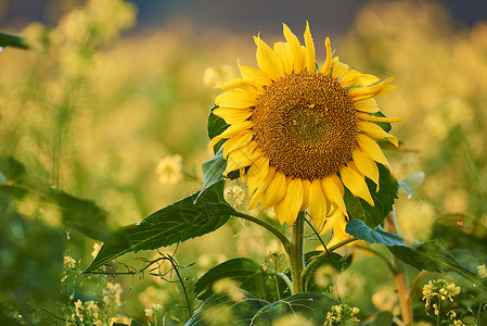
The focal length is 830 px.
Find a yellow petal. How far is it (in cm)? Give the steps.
Location: (309, 50)
Endpoints: (307, 22), (311, 72)
Span in the image = √((311 − 307)² + (72 − 22)²) = 50 px
Actual span ≈ 5.1 cm
Distance from the camera = focal length × actual span ÷ span in the image = 830 × 5.1 ÷ 50 = 84.7 cm
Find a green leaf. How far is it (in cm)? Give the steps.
Location: (170, 225)
Endpoints: (86, 270), (226, 202)
Span in the image = √((226 − 86)² + (270 − 202)²) = 156 px
Actual span ≈ 15.5 cm
Distance from the camera = focal length × actual span ÷ span in the image = 830 × 15.5 ÷ 156 = 82.5 cm
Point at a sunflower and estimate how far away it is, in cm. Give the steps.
Location: (302, 130)
Endpoints: (258, 37), (343, 215)
Span in the image = √((343 − 258)² + (215 − 37)²) = 197 px
Actual span ≈ 20.2 cm
Distance from the camera = focal length × actual span ÷ span in the image = 830 × 20.2 ÷ 197 = 85.1 cm
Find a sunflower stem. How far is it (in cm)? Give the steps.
Location: (297, 253)
Endpoints: (296, 293), (299, 212)
Span in the image = √((299 − 296)² + (293 − 212)²) = 81 px
Actual span ≈ 8.4 cm
Distance from the camera = focal length × actual span ÷ span in the image = 830 × 8.4 ÷ 81 = 86.1 cm
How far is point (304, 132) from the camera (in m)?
0.86
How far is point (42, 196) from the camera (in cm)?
61.5
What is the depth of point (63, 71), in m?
1.03
